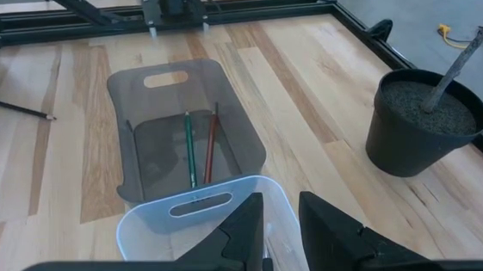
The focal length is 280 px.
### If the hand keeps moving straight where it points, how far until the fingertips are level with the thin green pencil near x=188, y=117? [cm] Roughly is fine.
30 centimeters

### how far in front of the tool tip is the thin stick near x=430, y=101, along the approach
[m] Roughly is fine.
0.22 meters

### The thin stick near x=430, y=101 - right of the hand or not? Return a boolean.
true

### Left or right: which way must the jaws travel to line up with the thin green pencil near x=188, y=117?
left

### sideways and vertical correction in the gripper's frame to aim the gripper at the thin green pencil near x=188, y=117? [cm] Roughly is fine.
11 centimeters to the left and 4 centimeters down

